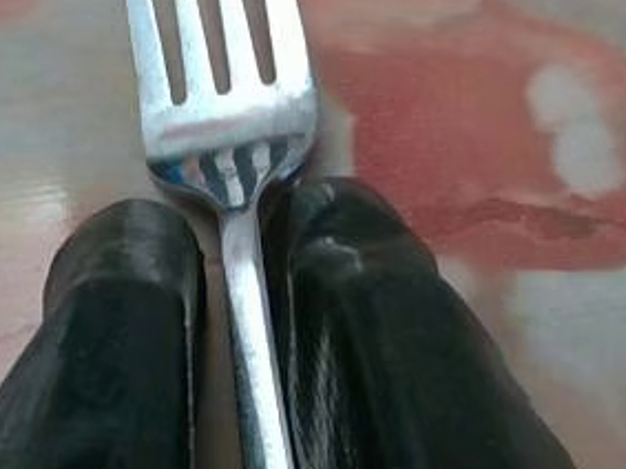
Work out how far the fork at (231,122) is from the camera's viewpoint. No need to be exact. Don't use digits.
=> thirteen centimetres
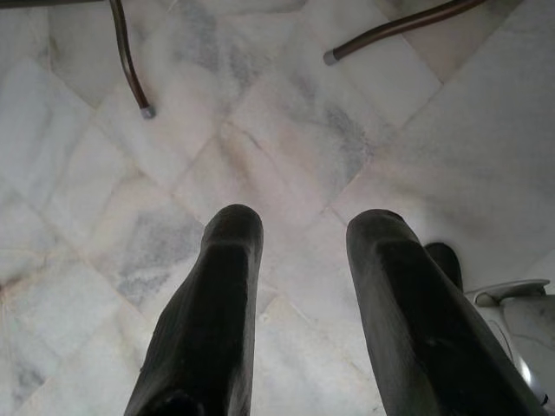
Work out how far the tiled floor at (260,129) is from the camera's viewpoint. No need to be exact. Don't use digits.
=> sixty-five centimetres
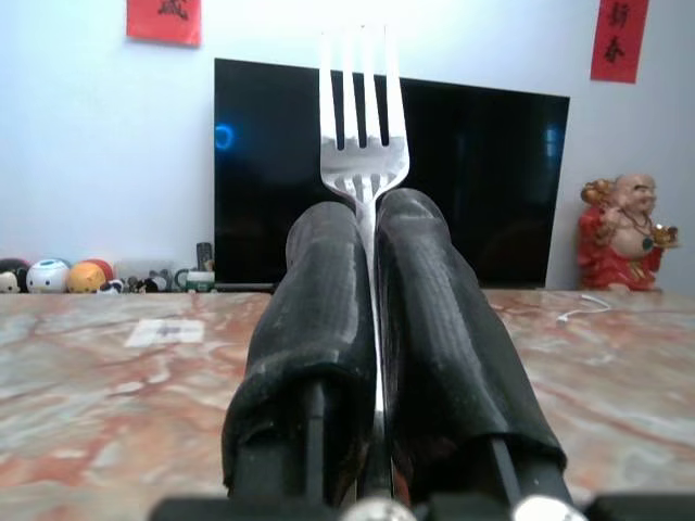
Work out how far the spot at pixel (50,287) is from the camera's viewpoint. No need to be exact. Don't use digits.
=> one hundred nine centimetres
